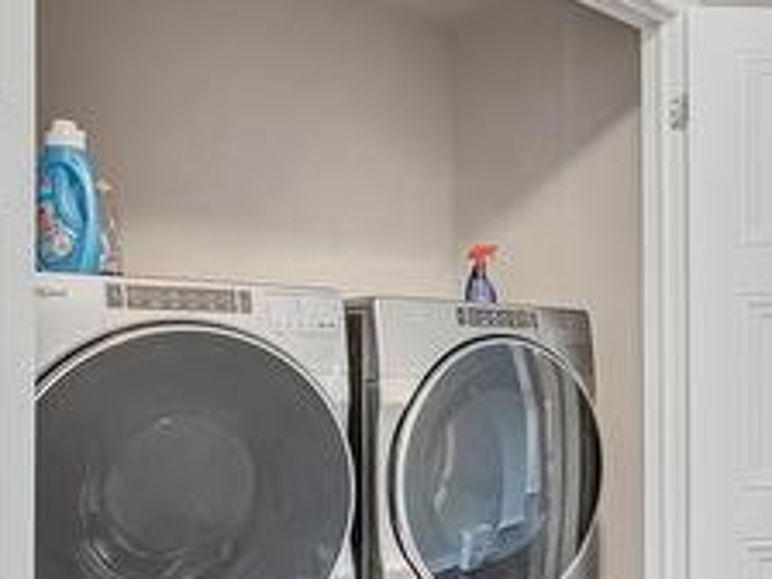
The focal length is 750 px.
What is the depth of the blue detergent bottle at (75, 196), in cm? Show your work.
Endpoints: (68, 118), (70, 273)
Actual size ~ 25.7 cm
Size in the image = sqrt((70 - 68)**2 + (273 - 118)**2) = 155 px
Depth = focal length * actual size / size in the image = 750 * 25.7 / 155 = 124.4 cm
